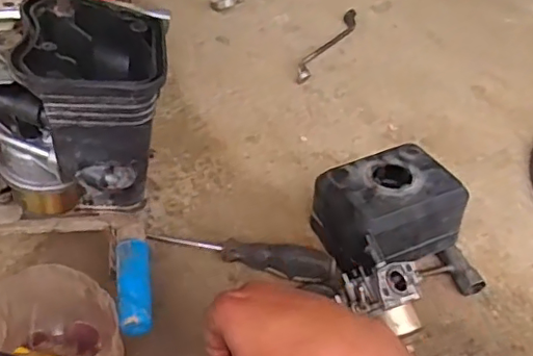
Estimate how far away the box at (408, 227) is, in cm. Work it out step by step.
Opposite edges: (350, 161), (419, 330)
Real size across the view ≈ 17.5 cm
Size in pixels = √((419 - 350)² + (330 - 161)²) = 183 px
Focal length ≈ 580 px
Depth = focal length · real size / size in pixels = 580 · 17.5 / 183 = 55.5 cm
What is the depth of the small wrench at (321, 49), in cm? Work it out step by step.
Opposite edges: (356, 13), (295, 79)
Real size across the view ≈ 13.3 cm
Size in pixels = √((356 - 295)² + (79 - 13)²) = 90 px
Depth = focal length · real size / size in pixels = 580 · 13.3 / 90 = 85.7 cm
